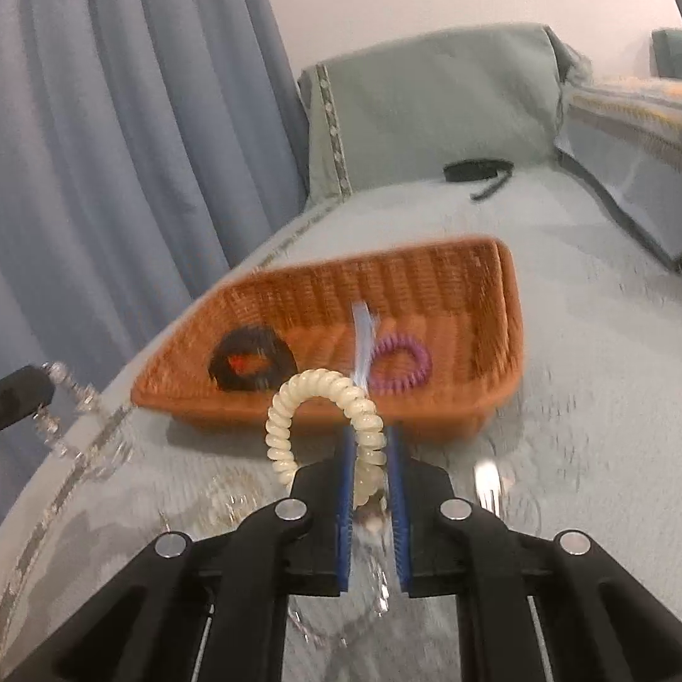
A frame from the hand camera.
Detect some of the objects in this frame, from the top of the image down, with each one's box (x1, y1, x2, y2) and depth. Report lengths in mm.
- teal pillow: [300, 25, 586, 203], 989 mm
- black hair tie: [444, 159, 514, 202], 887 mm
- brown wicker basket: [131, 237, 523, 440], 329 mm
- black hair tie: [208, 325, 298, 391], 252 mm
- purple spiral hair tie: [369, 334, 432, 393], 291 mm
- silver chain bracelet: [288, 527, 390, 648], 148 mm

